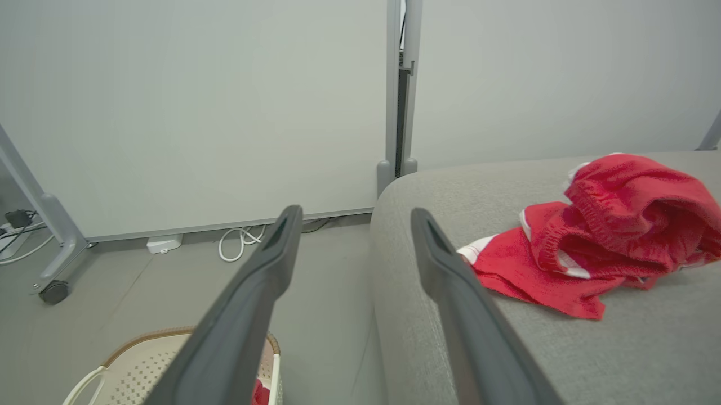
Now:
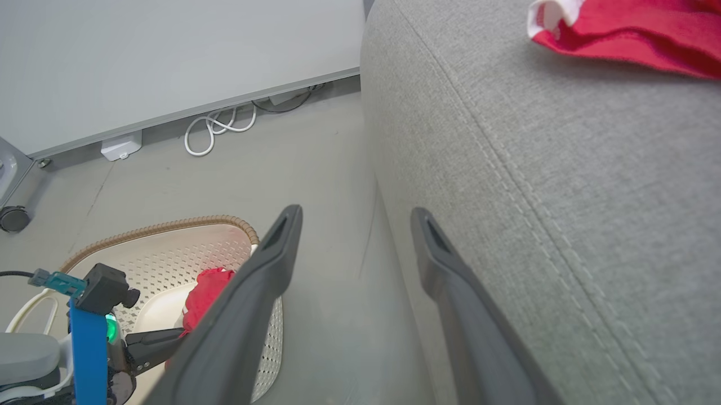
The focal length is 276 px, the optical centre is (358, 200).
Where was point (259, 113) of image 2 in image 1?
hidden
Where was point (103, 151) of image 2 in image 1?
[149, 244]
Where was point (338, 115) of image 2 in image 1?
[348, 241]
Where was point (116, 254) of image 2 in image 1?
[160, 345]
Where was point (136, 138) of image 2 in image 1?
[178, 237]
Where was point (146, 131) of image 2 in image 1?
[188, 234]
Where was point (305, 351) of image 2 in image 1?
out of view
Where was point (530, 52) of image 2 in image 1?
hidden
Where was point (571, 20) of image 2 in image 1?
[471, 263]
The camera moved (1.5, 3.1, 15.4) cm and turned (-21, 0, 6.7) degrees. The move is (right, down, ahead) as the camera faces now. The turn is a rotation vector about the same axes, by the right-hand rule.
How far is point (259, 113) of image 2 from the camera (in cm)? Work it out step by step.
Same point in image 1: hidden, so can't triangulate
Depth by eye ≈ 73.5 cm
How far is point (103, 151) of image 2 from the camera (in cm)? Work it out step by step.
Same point in image 1: (149, 244)
Lens distortion: too large to triangulate
Depth by eye ≈ 69.0 cm
